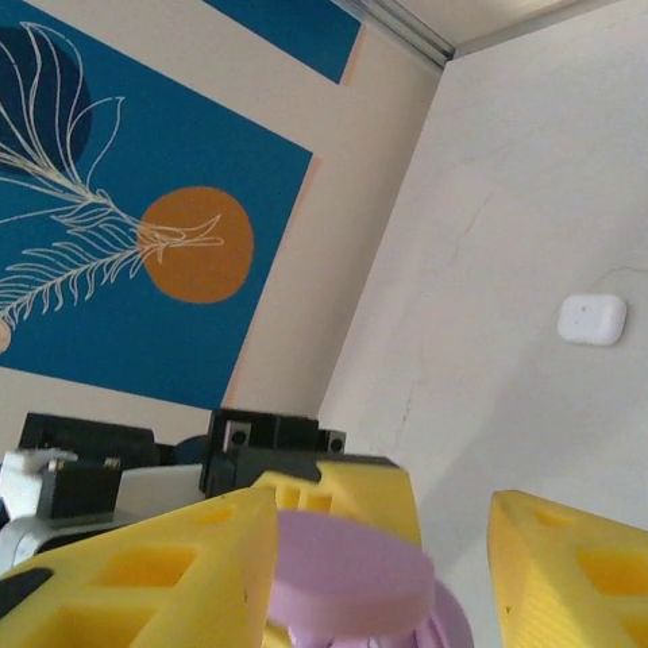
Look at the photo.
Lateral shift needed to align the end effector with the pink lid at (x=353, y=574) (cm)?
0.6 centimetres left.

Lateral shift needed to align the end effector with the white closed case at (x=593, y=320) (cm)?
18.1 centimetres right.

The pink lid at (x=353, y=574): how far above or below the gripper axis, as the wrist camera sees it (cm)?
Around 2.5 centimetres down, I think.

Determine the axial distance between the fingertips and the white closed case at (x=593, y=320). In cm, please.
Around 33.6 centimetres forward.

